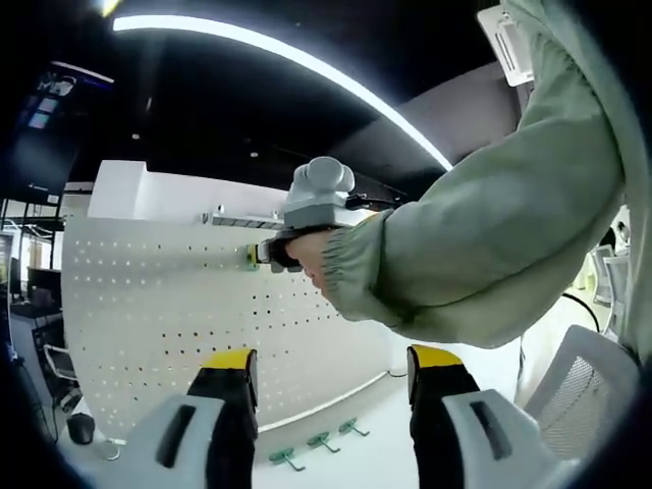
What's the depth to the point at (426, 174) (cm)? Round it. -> approx. 378 cm
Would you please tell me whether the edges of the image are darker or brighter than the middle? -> Darker, especially at the corners.
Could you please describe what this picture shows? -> A wide-angle view from a gripper shows a person in a pale green sleeve holding a grey and black device near a white board full of holes, with green hook-like items on the white surface below.
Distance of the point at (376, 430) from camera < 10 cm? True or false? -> false
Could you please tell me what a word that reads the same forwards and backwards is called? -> It is called a palindrome.
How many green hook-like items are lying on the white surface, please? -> Three green items.
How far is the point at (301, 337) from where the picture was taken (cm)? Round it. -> approx. 37 cm
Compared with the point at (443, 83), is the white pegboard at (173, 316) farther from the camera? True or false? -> false
